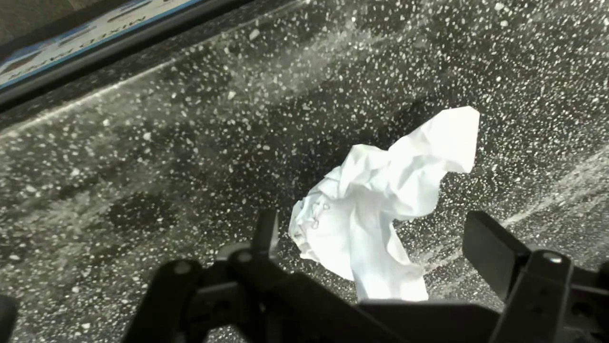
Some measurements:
Prompt: How far does the surface at <135, 229> lie from the point of view of this shot?
Response: Relative to the camera, the surface at <135, 229> sits at a depth of 20.9 centimetres.

Prompt: What distance is the surface at <24, 13> from the camera at?
Response: The estimated depth of the surface at <24, 13> from the camera is 80.9 centimetres.

Prompt: For this image, is the surface at <42, 245> less than 40 centimetres away from the camera? Write 1 for yes and 0 for no.
Response: 1

Prompt: need distance the surface at <327, 119> to the surface at <135, 229>
Response: The distance from the surface at <327, 119> to the surface at <135, 229> is 13.2 centimetres.

Prompt: Tell me whether the surface at <106, 243> is closer to the camera than the surface at <429, 320>. Write 1 for yes and 0 for no.
Response: 0

Prompt: Camera distance of the surface at <327, 119>?
Response: The z-distance from the camera to the surface at <327, 119> is 20.7 centimetres.

